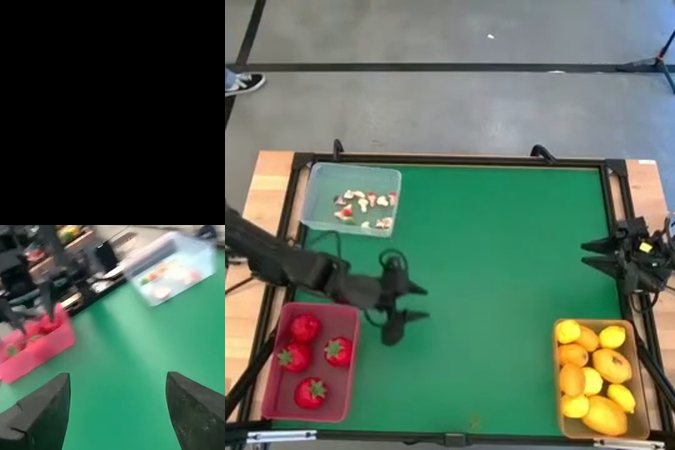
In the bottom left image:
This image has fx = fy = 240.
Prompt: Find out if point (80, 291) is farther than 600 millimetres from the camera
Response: Yep

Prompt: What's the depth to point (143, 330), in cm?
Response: 56.4 centimetres

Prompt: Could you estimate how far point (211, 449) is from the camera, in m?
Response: 0.074 metres

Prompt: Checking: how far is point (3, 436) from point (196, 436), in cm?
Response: 6.1 centimetres

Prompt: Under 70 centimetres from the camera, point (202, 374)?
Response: Yep

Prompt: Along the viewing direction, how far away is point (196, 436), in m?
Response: 0.082 metres

